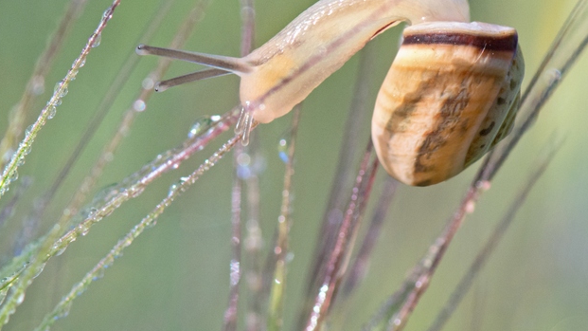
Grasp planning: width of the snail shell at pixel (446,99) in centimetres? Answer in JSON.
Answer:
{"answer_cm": 0.9}
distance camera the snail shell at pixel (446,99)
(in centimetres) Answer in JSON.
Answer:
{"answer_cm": 8.2}
